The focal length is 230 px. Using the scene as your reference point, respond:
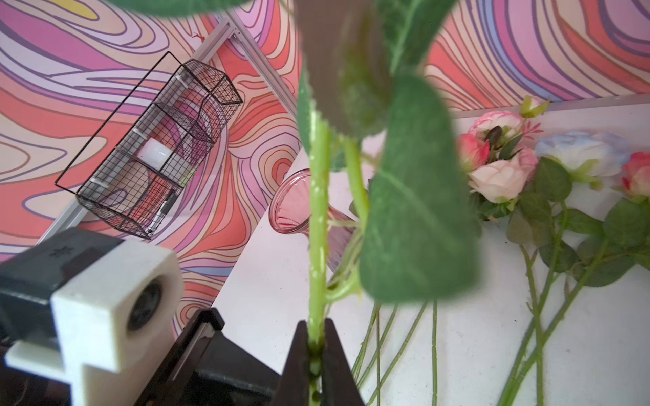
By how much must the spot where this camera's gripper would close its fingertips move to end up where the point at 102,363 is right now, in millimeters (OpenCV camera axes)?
(-67, -1, -21)

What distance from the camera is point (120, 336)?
7.2 cm

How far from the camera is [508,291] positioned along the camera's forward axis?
12.02 inches

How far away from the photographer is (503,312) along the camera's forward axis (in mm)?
298

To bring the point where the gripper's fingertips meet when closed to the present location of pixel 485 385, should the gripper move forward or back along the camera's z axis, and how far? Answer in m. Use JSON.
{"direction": "forward", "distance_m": 0.180}

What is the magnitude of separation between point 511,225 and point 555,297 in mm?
91

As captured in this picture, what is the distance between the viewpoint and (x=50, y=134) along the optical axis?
0.449m

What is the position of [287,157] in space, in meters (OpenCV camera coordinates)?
(-0.090, -0.156, 0.843)

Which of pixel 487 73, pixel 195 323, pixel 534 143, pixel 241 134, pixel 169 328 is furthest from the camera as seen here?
pixel 241 134

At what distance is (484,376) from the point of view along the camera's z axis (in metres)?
0.279

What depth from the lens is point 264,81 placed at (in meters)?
0.736

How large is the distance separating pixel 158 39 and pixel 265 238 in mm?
531

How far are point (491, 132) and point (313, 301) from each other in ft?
1.474

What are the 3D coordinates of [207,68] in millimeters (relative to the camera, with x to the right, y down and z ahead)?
(-274, -330, 595)

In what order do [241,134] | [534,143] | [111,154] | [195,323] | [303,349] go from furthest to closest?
1. [241,134]
2. [111,154]
3. [534,143]
4. [195,323]
5. [303,349]

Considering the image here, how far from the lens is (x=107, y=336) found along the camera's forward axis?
2.75 inches

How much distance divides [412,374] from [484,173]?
0.282 metres

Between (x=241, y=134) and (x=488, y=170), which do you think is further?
(x=241, y=134)

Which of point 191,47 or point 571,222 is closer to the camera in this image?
point 571,222

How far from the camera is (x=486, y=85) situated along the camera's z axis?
45.2 cm

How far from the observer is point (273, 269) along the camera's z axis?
58.4 cm

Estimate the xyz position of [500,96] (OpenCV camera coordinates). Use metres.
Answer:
(0.378, -0.199, 0.454)

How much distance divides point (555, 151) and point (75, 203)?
2.788ft

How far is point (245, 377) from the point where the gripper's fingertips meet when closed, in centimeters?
5.0

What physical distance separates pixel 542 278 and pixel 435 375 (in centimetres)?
18.2

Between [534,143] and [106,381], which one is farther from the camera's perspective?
[534,143]

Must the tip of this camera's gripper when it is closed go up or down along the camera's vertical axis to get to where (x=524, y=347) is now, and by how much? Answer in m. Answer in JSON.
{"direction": "down", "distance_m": 0.111}
